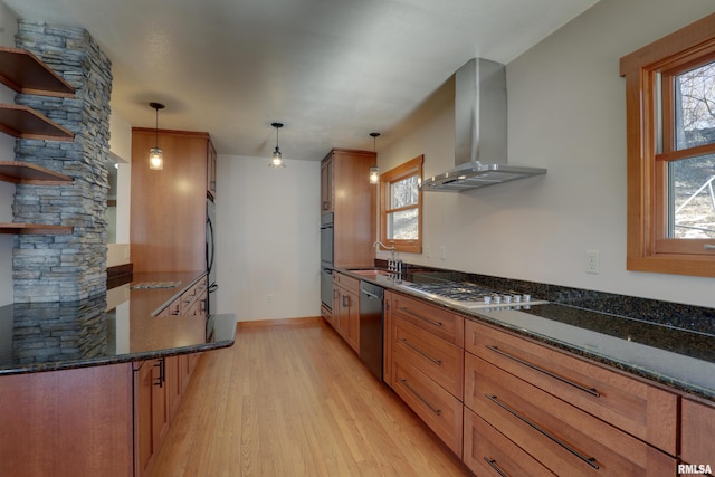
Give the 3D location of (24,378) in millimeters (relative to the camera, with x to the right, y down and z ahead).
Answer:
(-1094, 458, 1087)

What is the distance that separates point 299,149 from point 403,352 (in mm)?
3058

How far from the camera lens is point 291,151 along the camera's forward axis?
178 inches

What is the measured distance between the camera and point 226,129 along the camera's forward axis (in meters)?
3.58

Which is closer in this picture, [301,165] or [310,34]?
[310,34]

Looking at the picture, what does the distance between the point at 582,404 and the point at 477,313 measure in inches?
21.9

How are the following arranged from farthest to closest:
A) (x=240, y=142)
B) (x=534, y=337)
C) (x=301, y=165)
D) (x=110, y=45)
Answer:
(x=301, y=165)
(x=240, y=142)
(x=110, y=45)
(x=534, y=337)

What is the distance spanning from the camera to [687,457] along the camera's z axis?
848 mm

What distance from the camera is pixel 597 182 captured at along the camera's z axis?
5.57 ft

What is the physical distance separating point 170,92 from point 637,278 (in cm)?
331

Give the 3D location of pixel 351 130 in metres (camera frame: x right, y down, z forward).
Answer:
(-0.07, -1.19, 3.63)

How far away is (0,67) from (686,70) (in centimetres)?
316

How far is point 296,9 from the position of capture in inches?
67.4

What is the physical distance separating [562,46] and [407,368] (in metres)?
2.20

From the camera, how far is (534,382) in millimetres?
1293

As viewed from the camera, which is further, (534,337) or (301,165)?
(301,165)

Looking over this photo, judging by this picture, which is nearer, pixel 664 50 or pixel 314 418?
pixel 664 50

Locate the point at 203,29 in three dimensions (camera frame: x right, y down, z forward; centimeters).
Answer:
(-87, -118, 187)

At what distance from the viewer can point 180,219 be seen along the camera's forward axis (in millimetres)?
3643

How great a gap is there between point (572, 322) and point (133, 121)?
4.03 metres

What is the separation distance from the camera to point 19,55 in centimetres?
149

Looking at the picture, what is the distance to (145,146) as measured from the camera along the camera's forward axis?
358 centimetres

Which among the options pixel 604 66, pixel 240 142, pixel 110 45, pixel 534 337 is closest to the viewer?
pixel 534 337
